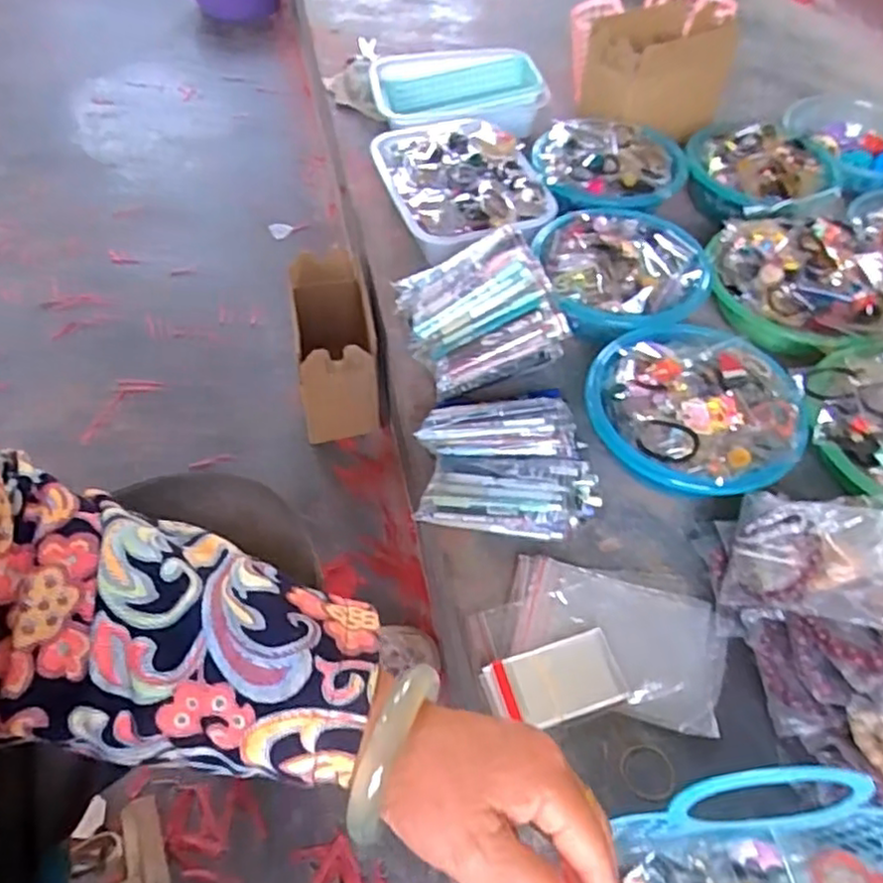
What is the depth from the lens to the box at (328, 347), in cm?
100.7
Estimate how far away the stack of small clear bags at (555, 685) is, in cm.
60.8
